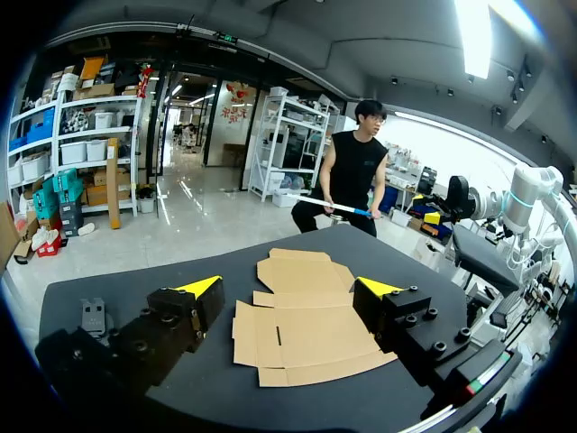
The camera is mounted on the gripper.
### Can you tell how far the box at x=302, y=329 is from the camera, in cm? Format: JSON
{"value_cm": 31}

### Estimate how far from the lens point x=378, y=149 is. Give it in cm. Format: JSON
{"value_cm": 124}

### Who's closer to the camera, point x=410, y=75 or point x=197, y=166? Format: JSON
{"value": "point x=410, y=75"}

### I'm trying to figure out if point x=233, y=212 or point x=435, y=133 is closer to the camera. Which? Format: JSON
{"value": "point x=233, y=212"}

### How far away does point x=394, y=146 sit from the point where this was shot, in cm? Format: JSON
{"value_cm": 431}

